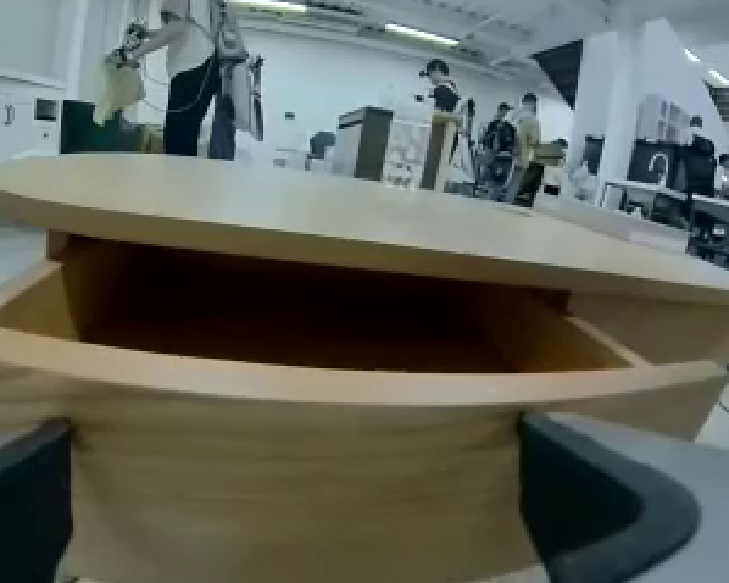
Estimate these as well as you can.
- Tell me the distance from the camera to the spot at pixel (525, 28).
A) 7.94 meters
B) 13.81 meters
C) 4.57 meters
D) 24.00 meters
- C
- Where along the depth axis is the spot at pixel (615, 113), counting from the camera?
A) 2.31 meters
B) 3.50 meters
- B
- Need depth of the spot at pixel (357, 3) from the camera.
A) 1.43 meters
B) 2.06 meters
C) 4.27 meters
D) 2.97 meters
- C
